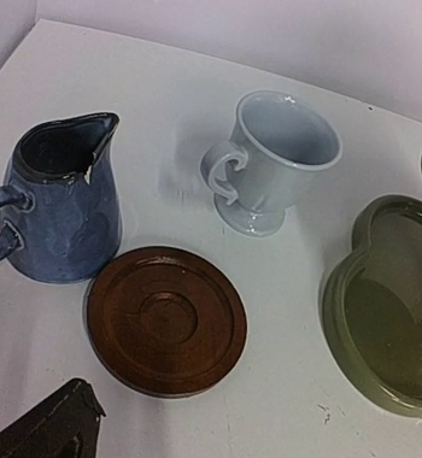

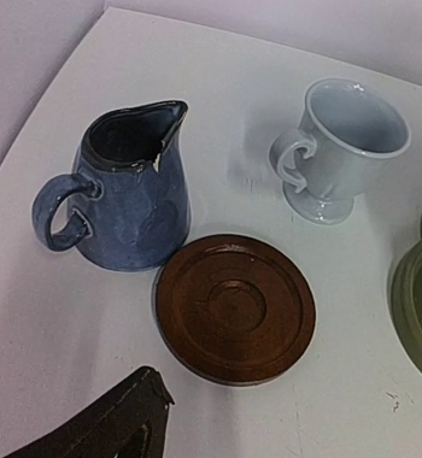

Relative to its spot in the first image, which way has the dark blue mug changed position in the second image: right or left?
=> right
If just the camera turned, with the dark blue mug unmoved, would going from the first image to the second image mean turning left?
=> yes
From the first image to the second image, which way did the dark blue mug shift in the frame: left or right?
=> right
